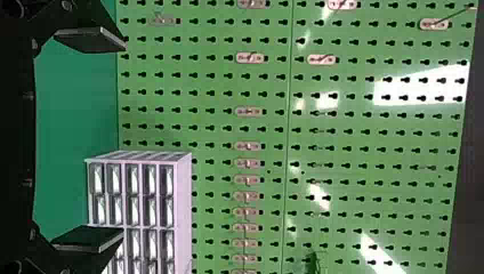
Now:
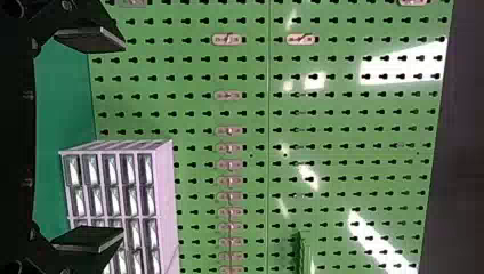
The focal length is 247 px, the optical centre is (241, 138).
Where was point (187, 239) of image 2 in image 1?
[201, 253]
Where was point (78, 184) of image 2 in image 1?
[100, 192]
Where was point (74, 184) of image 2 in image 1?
[97, 192]
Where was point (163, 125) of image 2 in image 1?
[184, 137]
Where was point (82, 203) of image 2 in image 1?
[103, 211]
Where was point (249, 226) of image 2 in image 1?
[263, 243]
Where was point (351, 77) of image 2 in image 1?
[370, 97]
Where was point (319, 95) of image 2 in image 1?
[338, 114]
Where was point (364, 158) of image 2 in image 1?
[383, 178]
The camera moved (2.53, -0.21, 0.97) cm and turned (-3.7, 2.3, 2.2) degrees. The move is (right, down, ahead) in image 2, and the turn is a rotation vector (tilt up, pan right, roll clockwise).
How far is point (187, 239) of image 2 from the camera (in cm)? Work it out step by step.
Same point in image 1: (201, 253)
Lens distortion: small
Corrected for the turn = (201, 253) rotated by (3.7, -2.3, -2.2) degrees = (196, 236)
Shift in x = 196 − 187 = 9 px, too small to triangulate
Depth ≈ 76.7 cm
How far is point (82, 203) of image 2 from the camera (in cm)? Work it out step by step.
Same point in image 1: (103, 211)
Lens distortion: small
Corrected for the turn = (103, 211) rotated by (3.7, -2.3, -2.2) degrees = (95, 201)
Shift in x = 95 − 82 = 13 px
Pixels from centre = 95 − 241 = -146 px
Depth = (focal length × move right − pixels from centre × move ahead) / shift = (247 × 2.53 − (-146) × 0.97) / 13 = (624.91 − (-141.62)) / 13 = 766.53 / 13 = 59.0 cm
